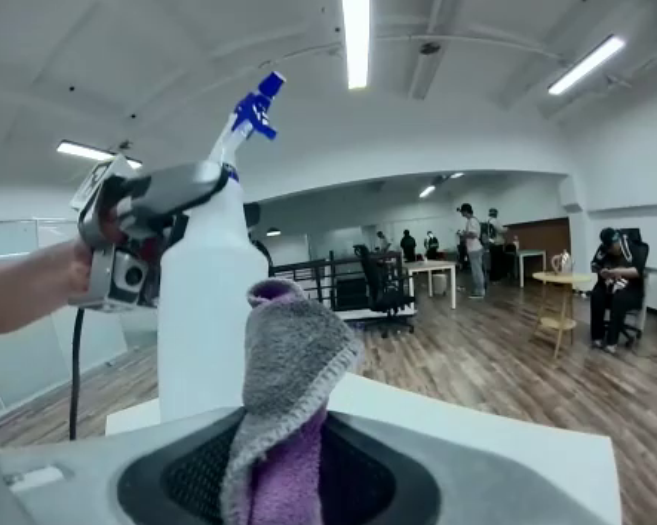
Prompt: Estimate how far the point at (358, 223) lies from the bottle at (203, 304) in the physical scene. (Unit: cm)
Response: about 549.1 cm

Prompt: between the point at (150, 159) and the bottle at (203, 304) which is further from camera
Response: the point at (150, 159)

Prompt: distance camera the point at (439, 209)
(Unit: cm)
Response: about 561.3 cm

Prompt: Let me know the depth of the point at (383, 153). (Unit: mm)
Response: about 3310 mm

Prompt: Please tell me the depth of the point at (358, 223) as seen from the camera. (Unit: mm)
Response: about 5464 mm

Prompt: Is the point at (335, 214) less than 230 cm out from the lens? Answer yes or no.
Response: no

